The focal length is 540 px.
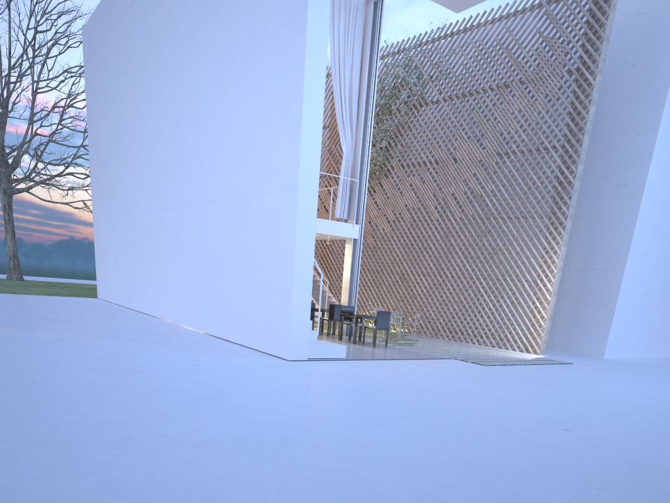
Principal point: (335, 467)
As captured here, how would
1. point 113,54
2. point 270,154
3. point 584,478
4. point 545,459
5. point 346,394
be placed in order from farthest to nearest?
1. point 113,54
2. point 270,154
3. point 346,394
4. point 545,459
5. point 584,478

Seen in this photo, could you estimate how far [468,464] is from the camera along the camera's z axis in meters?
2.33

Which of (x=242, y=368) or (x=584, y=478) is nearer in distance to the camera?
(x=584, y=478)

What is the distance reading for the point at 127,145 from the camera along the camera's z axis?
785cm

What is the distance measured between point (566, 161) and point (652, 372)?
279 centimetres

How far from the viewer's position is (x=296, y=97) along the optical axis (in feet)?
13.7

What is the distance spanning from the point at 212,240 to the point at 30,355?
262 cm

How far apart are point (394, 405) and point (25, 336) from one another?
3.59 meters

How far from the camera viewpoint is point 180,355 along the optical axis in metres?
4.55

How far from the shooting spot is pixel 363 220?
687 cm

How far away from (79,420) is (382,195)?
25.4ft

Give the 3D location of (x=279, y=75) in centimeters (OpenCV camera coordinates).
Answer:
(-45, -317, 435)

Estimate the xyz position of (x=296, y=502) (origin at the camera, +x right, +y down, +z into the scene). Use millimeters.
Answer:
(-130, 112, 1791)

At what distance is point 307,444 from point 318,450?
0.09 m

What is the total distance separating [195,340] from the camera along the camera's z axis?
5.64 meters

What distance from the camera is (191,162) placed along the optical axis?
601cm

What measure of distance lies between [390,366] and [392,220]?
4.75 m

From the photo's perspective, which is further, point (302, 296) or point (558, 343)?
point (558, 343)

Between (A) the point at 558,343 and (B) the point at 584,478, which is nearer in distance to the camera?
(B) the point at 584,478

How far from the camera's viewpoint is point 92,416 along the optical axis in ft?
8.44

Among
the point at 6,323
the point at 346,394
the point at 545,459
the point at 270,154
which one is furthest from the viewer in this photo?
the point at 6,323

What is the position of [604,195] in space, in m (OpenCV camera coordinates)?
(3.58, -3.62, 7.15)

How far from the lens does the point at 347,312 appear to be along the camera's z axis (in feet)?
22.2
